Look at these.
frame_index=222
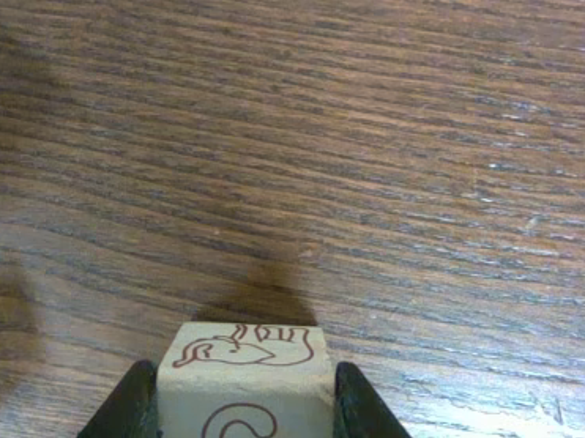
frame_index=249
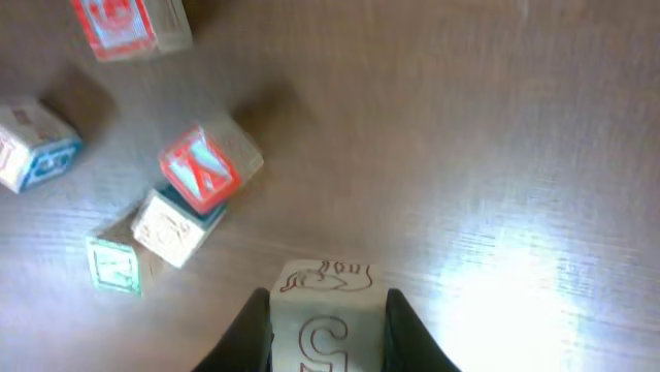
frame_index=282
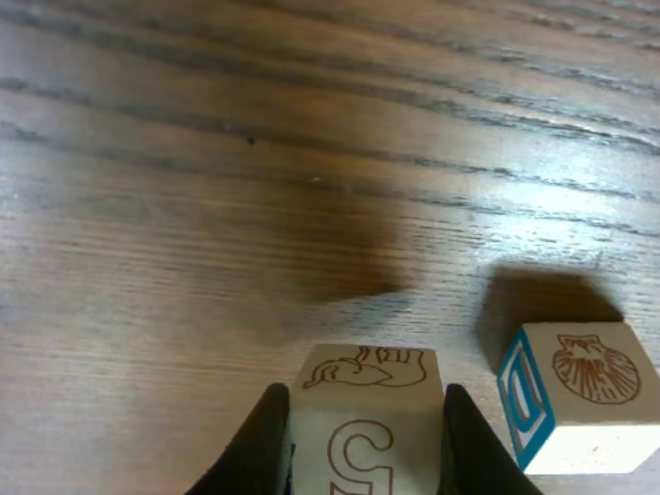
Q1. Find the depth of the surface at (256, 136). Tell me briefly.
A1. Close to 8.5 centimetres.

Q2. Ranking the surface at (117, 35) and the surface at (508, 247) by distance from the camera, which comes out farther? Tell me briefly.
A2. The surface at (508, 247), by depth.

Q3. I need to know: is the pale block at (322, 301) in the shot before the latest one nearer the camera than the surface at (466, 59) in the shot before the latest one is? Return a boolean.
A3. True

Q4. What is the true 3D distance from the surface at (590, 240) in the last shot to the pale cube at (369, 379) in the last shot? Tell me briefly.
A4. Around 6.1 centimetres.

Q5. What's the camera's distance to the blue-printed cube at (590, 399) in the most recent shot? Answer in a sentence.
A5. That's 10.0 centimetres.

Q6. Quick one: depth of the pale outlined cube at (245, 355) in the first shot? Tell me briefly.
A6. 9.1 centimetres, roughly.

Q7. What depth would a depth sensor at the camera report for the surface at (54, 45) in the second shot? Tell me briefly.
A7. 17.3 centimetres or so.

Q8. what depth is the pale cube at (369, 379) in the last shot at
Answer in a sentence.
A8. I'd estimate 9.2 centimetres.

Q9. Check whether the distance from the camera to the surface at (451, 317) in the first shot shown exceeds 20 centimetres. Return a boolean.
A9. False

